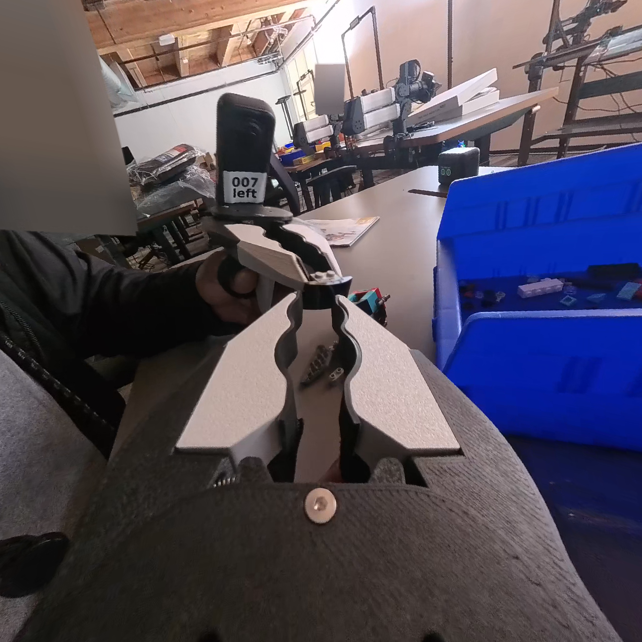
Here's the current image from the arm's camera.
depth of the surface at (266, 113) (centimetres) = 21
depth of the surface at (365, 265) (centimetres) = 39
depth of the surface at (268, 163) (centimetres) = 25
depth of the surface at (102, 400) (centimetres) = 33
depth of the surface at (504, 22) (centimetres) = 295
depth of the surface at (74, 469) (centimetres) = 25
